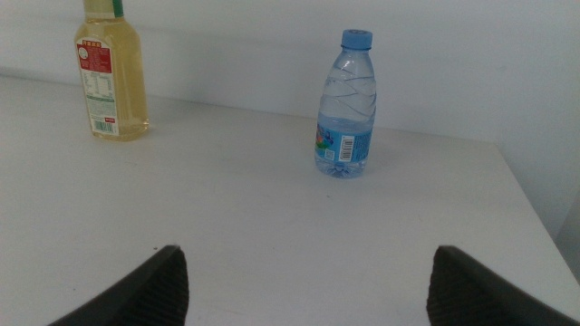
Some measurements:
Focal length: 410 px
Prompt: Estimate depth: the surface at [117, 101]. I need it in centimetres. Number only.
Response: 49.8

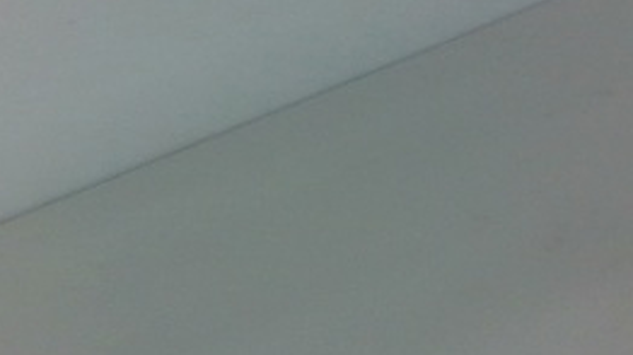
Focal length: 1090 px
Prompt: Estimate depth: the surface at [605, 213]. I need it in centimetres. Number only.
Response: 59.9

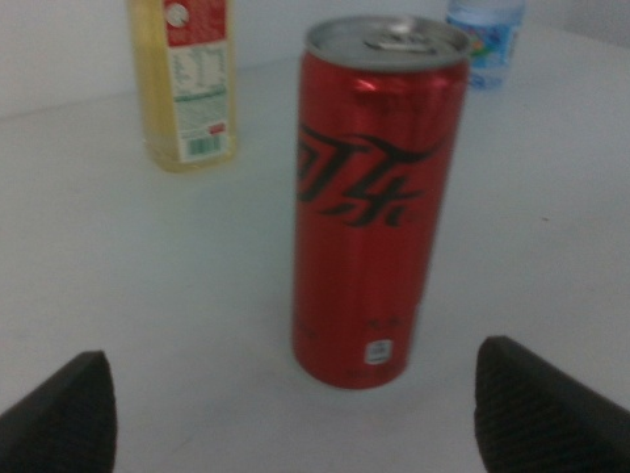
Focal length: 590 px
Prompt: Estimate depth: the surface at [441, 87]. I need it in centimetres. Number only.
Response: 18.2

